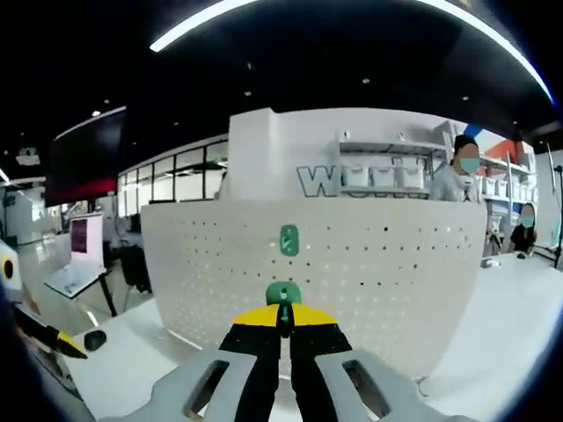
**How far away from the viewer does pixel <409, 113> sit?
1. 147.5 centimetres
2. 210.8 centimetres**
2

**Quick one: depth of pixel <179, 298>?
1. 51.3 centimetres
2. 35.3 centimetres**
2

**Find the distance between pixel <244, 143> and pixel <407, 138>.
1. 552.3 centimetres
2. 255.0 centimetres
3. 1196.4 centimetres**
2

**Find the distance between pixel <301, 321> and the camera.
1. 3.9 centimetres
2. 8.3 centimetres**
2

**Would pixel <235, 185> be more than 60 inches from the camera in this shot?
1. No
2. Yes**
2

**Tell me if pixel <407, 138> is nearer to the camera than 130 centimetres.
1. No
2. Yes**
1

